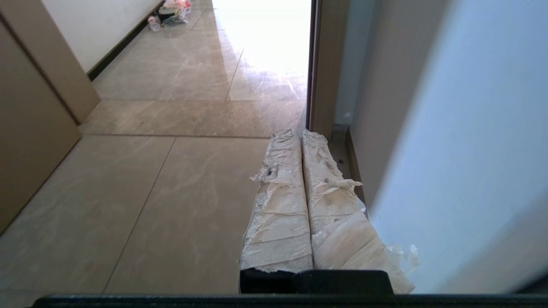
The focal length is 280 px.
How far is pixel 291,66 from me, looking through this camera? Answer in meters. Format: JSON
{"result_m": 1.486}
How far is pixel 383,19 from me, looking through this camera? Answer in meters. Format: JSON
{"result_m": 0.649}
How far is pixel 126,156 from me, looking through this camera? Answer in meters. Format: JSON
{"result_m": 1.056}
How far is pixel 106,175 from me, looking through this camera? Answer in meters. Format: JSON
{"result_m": 0.993}
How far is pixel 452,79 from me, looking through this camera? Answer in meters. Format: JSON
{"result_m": 0.367}
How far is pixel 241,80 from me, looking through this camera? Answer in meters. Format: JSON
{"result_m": 1.402}
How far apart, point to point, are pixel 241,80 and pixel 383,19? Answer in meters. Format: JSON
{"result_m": 0.867}
